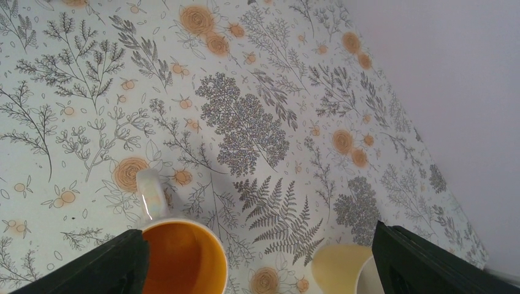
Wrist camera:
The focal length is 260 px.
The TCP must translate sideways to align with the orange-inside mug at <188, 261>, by 4 inches left.
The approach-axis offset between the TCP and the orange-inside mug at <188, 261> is 6 inches.
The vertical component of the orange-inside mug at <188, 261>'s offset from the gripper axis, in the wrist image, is 7 inches down.
